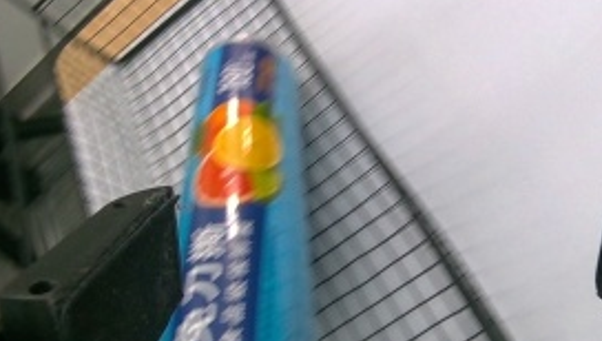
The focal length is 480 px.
[request] the depth at the spot at [76, 96]?
[reply] 407 mm.
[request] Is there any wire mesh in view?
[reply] Yes, there is.
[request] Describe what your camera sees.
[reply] A long blue package with fruit pictures and white lettering lies in a dark wire mesh basket beside a pale surface, with a black gripper part at the lower left.
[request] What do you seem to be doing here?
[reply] I seem to be picking up a package from a wire basket or placing it there.
[request] 300 mm: is the long blue box at [240, 246] farther than that from the camera? (yes/no)
[reply] No.
[request] How far is the spot at [598, 167] located from the long blue box at [240, 246]?
[reply] 169 mm.
